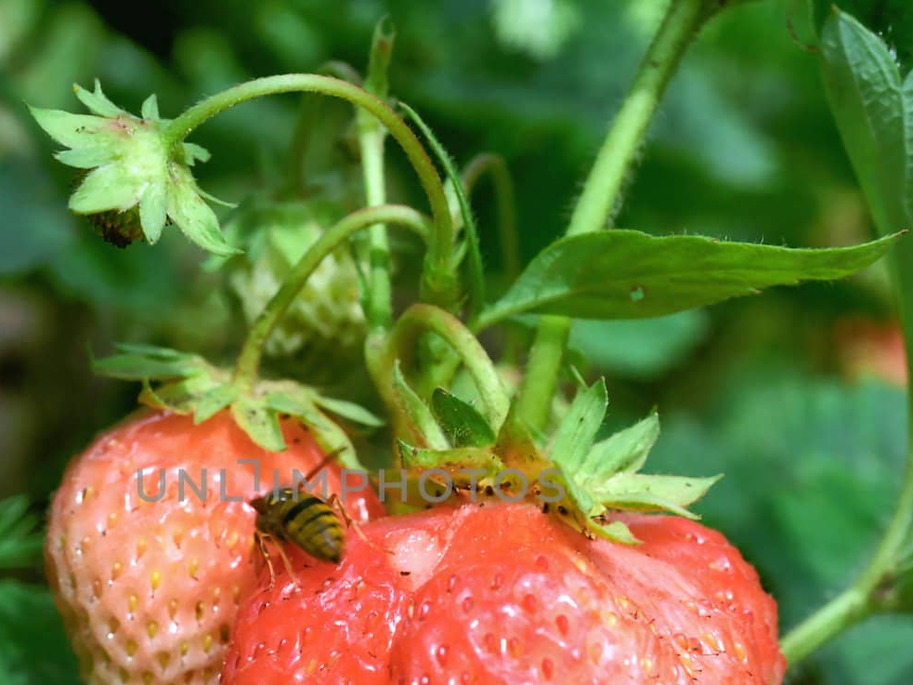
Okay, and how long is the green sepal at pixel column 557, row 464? 2.8 cm
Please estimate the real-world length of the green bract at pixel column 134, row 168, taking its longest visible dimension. 2.2 cm
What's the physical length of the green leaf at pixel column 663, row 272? 3.6 cm
